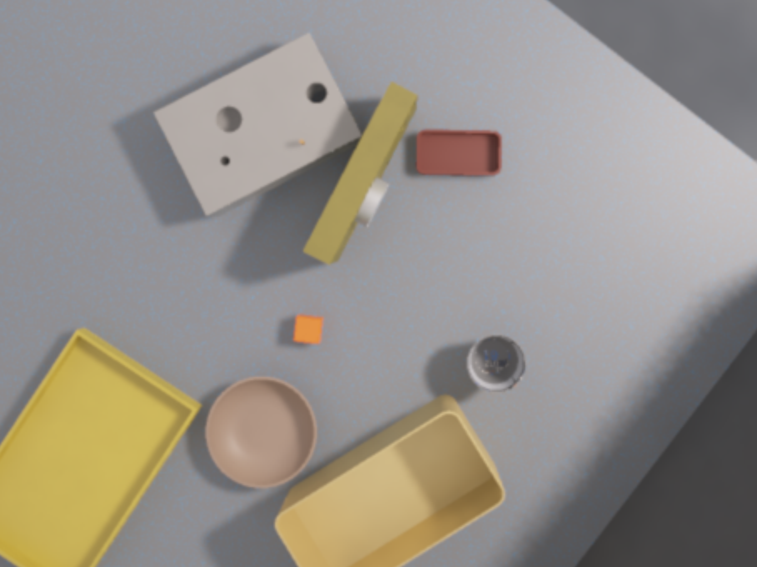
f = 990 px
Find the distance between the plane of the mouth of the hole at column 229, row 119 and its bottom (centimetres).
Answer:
approximately 2.5 centimetres
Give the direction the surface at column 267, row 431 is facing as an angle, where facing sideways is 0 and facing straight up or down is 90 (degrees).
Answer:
approximately 90°
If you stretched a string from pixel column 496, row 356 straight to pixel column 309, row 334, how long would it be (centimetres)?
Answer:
approximately 22.7 centimetres
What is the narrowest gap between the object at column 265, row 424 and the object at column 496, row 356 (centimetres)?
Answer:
approximately 19.1 centimetres
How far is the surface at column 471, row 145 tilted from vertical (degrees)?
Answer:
approximately 90°
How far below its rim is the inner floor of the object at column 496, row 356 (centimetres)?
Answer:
approximately 6.5 centimetres
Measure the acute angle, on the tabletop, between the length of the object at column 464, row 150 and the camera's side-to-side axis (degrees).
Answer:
approximately 1°
